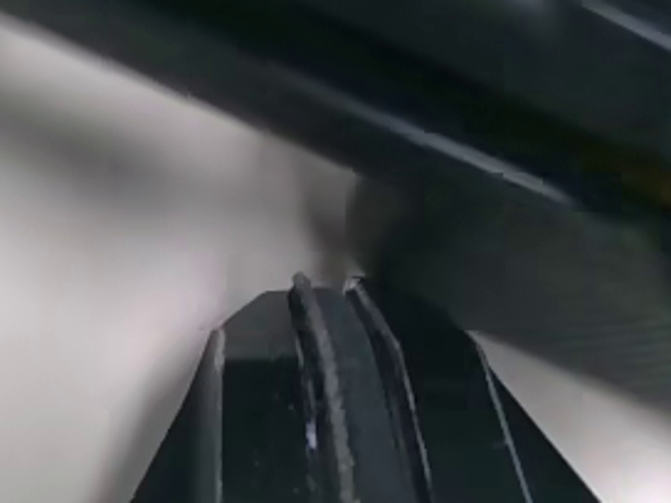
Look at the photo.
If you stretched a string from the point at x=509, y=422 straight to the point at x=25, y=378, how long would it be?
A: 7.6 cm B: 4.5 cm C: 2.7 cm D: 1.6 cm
B
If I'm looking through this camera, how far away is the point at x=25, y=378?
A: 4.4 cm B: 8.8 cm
B
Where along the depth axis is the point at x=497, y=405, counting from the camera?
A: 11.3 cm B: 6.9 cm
B
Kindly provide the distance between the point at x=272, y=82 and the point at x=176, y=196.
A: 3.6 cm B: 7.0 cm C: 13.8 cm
A
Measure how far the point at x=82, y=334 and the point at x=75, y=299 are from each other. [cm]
0.3 cm
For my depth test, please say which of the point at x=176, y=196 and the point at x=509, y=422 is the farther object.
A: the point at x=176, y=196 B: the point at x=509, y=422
A
